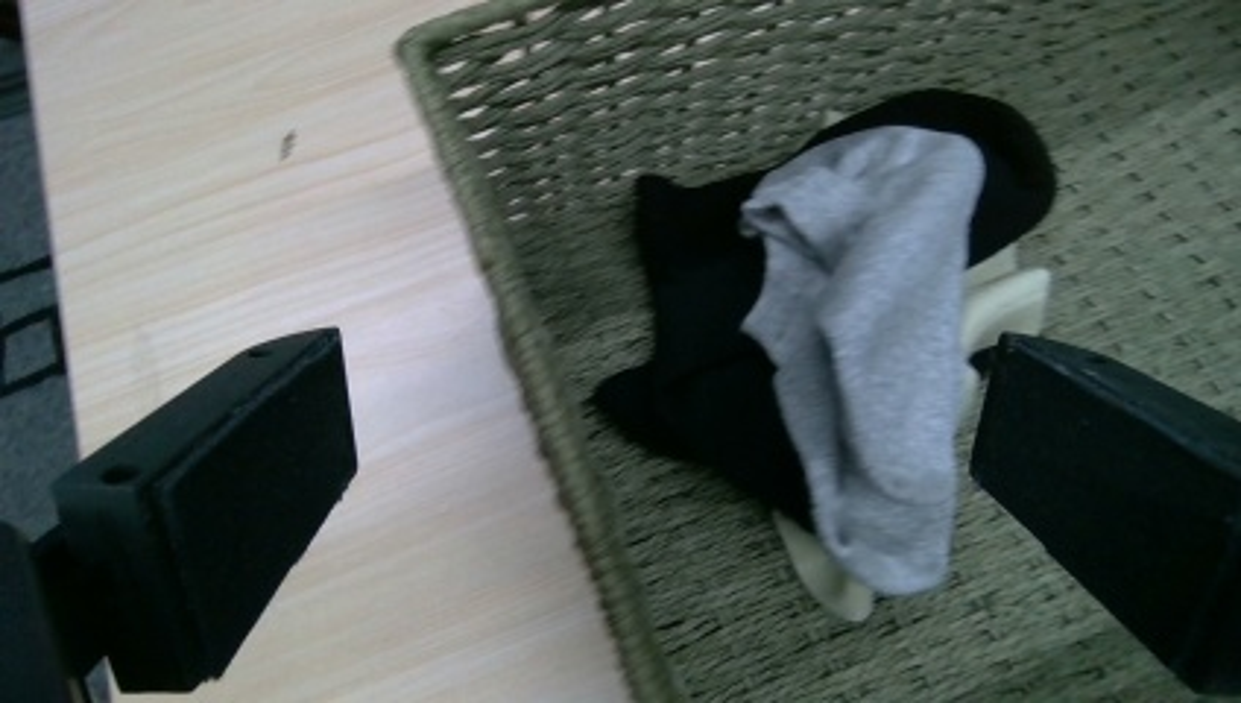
(1) If the photo were flipped vertically, which side would the soft grey cotton sock at pixel (859, 212) be on, left or right?
1: left
2: right
Solution: 2: right
(2) Which side edge of the image, right or left, would the soft grey cotton sock at pixel (859, 212) reach first if pushed sideways along the shortest route out?
1: left
2: right
Solution: 2: right
